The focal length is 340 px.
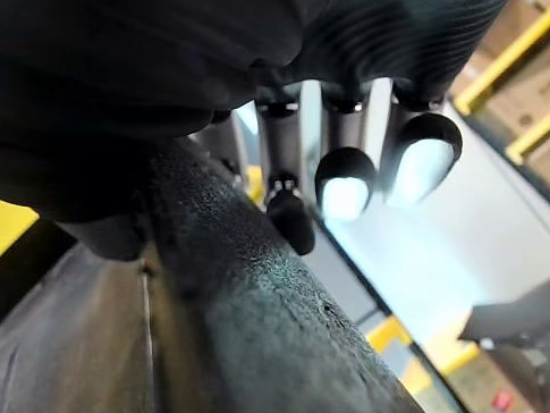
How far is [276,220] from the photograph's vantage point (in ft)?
0.445

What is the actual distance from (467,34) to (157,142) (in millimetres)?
78

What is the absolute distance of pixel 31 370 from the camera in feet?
0.299

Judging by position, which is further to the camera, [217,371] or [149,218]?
[149,218]

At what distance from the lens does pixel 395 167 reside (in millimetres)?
119

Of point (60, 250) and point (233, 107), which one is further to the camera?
point (60, 250)

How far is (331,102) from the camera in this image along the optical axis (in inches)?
4.64

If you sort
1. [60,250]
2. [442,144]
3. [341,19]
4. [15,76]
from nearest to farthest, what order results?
1. [15,76]
2. [341,19]
3. [442,144]
4. [60,250]

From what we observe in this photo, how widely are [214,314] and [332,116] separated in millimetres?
84

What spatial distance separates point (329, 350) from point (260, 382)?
17mm

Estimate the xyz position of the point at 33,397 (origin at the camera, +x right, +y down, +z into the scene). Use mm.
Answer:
(-61, 48, 88)

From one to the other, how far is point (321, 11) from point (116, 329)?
2.97 inches

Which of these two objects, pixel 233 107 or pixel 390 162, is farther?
pixel 390 162

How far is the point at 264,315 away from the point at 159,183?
0.136ft

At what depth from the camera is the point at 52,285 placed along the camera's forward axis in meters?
0.106

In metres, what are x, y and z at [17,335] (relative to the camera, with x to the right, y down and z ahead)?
(-0.072, 0.036, 0.100)

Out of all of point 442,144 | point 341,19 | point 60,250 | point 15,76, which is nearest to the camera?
point 15,76

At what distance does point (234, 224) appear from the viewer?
0.286 feet

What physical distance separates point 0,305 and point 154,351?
0.166 m

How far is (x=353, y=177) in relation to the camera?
0.372 ft

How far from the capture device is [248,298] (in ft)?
0.219

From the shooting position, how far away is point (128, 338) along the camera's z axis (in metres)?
0.068

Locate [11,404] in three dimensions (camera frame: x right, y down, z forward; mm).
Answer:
(-67, 51, 90)
